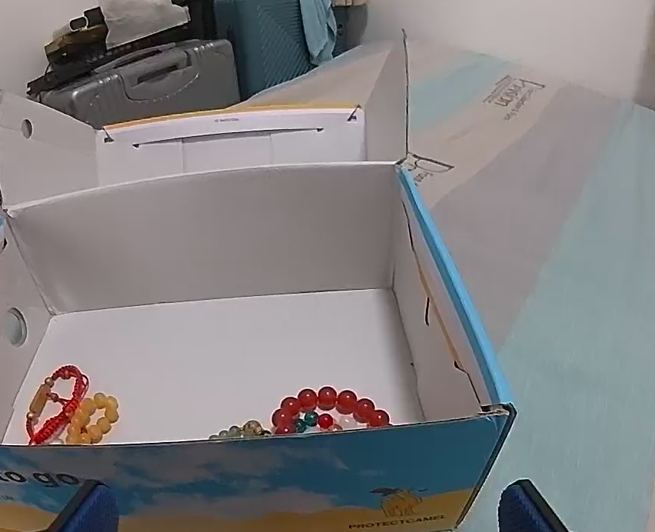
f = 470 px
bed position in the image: (608, 317)
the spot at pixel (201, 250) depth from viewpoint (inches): 15.1
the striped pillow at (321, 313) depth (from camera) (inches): no striped pillow visible
